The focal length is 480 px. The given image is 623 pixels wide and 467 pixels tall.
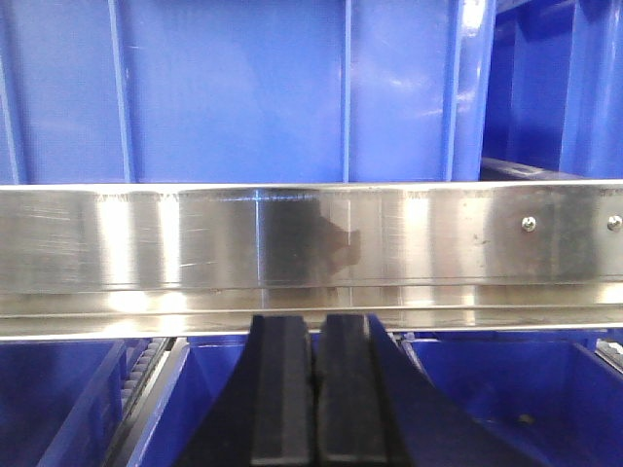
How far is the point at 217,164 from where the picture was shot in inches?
11.67

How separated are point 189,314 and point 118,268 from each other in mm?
51

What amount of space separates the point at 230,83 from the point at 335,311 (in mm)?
153

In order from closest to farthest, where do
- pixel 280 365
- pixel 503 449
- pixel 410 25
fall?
pixel 503 449 < pixel 280 365 < pixel 410 25

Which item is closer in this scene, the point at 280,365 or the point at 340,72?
the point at 280,365

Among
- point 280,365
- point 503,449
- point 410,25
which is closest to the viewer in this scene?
point 503,449

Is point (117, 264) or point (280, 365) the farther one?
point (117, 264)

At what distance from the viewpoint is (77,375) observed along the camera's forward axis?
2.997ft

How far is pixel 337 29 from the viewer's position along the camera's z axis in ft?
0.920

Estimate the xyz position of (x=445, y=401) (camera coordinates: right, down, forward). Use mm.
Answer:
(22, 30, 79)

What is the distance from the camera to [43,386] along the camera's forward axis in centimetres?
90.6

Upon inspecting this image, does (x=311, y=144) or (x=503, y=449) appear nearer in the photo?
(x=503, y=449)

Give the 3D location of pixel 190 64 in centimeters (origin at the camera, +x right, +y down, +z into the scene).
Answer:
(-7.0, -8.9, 28.2)

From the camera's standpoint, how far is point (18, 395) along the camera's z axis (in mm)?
889

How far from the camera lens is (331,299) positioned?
0.301m

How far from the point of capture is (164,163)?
294mm

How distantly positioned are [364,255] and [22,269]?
0.201 metres

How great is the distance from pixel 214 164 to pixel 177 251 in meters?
0.057

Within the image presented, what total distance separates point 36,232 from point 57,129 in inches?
2.42

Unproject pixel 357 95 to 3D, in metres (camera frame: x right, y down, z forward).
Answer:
(0.028, -0.072, 0.285)

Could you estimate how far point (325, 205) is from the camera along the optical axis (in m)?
0.284

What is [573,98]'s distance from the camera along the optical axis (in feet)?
1.212

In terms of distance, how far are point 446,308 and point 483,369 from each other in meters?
0.745
